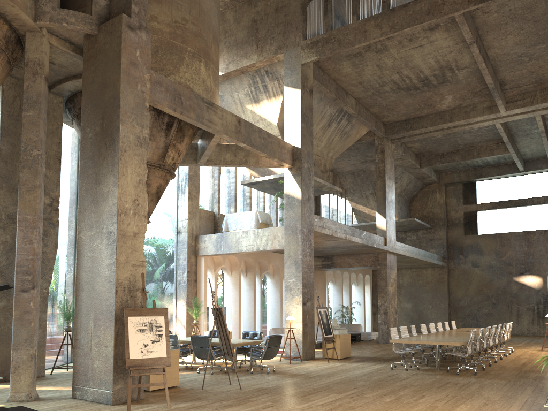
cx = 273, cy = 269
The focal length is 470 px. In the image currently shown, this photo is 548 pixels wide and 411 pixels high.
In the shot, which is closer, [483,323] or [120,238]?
[120,238]

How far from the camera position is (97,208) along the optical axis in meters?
7.95

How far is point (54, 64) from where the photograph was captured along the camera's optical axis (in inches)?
375

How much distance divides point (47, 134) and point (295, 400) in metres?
7.91

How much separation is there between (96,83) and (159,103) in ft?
5.41

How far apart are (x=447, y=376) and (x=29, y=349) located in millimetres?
8420

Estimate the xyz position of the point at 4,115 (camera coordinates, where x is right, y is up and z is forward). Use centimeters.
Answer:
(-554, 315, 967)

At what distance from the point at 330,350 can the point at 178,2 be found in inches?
385

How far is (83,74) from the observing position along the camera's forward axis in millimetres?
8448

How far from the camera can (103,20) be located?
8.34 metres

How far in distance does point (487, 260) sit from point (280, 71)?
17.3 meters

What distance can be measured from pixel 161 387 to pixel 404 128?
15.6 m

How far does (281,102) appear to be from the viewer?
15.8 meters

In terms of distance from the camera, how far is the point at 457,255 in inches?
1075

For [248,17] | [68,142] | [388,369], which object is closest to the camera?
[388,369]

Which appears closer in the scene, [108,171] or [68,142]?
[108,171]

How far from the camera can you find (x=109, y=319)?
7573mm

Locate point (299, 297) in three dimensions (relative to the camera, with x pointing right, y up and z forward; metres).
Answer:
(0.73, -0.83, 13.59)

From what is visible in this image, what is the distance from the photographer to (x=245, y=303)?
1896 centimetres

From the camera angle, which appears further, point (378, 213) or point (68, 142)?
point (68, 142)

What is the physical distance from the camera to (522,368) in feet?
38.5

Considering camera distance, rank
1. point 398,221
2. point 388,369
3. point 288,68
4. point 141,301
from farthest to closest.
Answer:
point 398,221
point 288,68
point 388,369
point 141,301

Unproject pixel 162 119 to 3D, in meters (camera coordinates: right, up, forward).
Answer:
(-2.56, 3.45, 10.80)
